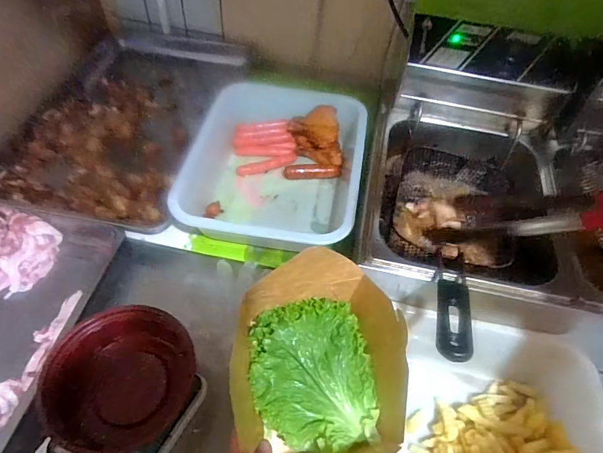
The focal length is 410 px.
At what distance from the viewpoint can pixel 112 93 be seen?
0.908 m

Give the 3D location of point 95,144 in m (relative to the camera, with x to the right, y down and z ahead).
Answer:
(-0.403, -0.161, 0.800)

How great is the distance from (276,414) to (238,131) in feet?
1.850

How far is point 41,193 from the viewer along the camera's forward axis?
2.371 ft

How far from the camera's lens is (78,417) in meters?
0.493

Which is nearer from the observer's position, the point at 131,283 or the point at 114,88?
the point at 131,283

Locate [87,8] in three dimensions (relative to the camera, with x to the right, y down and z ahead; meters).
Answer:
(-0.494, -0.503, 0.945)

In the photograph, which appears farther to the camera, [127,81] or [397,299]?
[127,81]

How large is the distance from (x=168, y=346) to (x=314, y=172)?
0.415 metres

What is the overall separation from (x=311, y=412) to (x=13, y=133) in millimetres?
784

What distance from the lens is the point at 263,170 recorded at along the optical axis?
0.796 m

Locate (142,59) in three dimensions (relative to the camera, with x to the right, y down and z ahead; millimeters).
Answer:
(-422, -442, 1083)

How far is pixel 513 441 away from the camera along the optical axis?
515 mm

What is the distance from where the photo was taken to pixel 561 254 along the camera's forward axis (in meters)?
0.551

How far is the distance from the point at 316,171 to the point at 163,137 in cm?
32.9

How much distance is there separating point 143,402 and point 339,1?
0.868 metres

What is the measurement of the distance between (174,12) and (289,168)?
1.790 ft

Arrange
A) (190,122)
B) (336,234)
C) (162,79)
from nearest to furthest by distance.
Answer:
(336,234)
(190,122)
(162,79)

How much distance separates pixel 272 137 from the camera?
2.773 feet

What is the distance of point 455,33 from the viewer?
660 mm

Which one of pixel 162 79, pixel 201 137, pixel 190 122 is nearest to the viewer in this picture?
pixel 201 137

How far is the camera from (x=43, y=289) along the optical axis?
64.1 cm

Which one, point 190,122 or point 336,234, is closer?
point 336,234
